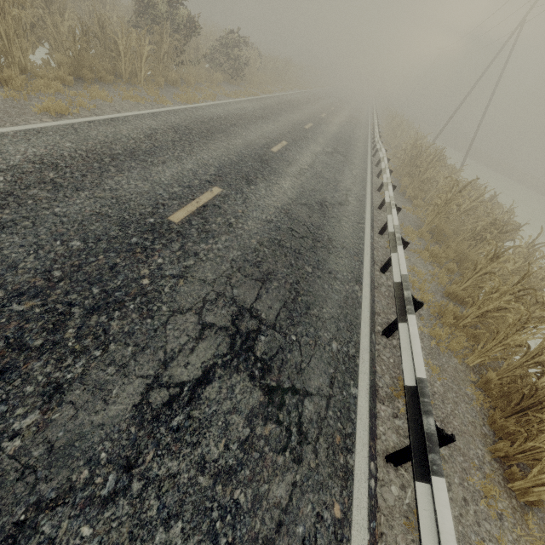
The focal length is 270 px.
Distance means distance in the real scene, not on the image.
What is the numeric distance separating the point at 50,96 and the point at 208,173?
14.5 ft

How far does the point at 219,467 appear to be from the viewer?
235 cm

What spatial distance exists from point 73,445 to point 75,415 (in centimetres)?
22

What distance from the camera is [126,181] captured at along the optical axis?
192 inches

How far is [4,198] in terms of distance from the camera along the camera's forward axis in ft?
12.0

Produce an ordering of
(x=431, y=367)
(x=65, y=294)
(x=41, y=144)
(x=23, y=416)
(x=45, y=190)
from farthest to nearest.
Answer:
(x=41, y=144)
(x=431, y=367)
(x=45, y=190)
(x=65, y=294)
(x=23, y=416)

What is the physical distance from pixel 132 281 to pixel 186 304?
28.4 inches

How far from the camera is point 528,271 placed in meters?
5.02

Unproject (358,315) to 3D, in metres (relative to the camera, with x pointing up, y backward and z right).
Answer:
(-0.73, -4.62, 1.45)

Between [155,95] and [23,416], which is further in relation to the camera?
[155,95]

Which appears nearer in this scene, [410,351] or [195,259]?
[410,351]

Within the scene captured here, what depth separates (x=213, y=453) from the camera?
2408 millimetres

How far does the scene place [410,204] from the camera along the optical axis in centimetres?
1131

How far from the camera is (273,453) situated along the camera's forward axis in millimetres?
2598

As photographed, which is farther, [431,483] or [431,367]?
[431,367]

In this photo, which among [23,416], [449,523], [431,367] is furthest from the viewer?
[431,367]

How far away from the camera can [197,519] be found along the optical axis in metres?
2.07

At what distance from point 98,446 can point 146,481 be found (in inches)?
18.3

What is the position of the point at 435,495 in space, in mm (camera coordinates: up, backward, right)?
(-1711, -2094, 1253)

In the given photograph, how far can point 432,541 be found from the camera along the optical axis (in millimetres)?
2004

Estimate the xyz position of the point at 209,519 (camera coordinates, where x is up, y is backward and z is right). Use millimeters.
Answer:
(-1901, -2094, -487)

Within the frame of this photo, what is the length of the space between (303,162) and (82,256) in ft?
25.8
